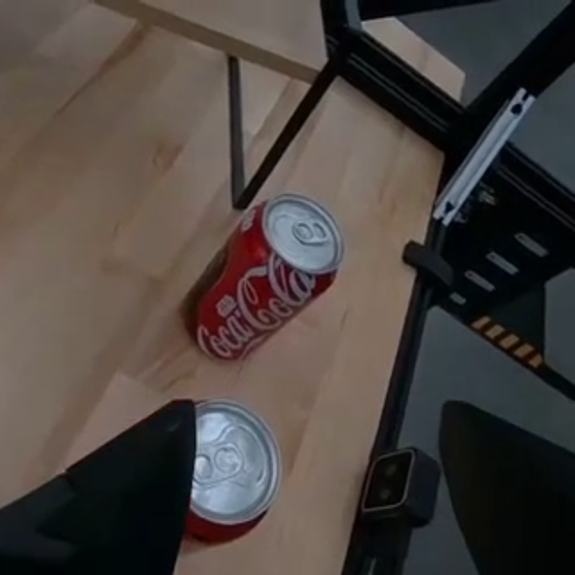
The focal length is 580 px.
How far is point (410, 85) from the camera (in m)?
0.666
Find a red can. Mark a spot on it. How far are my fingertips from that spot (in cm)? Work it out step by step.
Where the fingertips would meet: at (321, 430), depth ≈ 11.0 cm
Red can: at (227, 469), depth ≈ 25.2 cm
Ahead = object depth − fingertip depth = 25.2 − 11.0 = 14.2 cm
Right of the fingertips ≈ -2.8 cm
Down from the fingertips ≈ 4.2 cm
Total distance = √(ahead² + right² + down²) = √(14.2² + (-2.8)² + 4.2²) = 15.1 cm
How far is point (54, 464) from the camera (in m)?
0.337
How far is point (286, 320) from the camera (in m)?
0.363
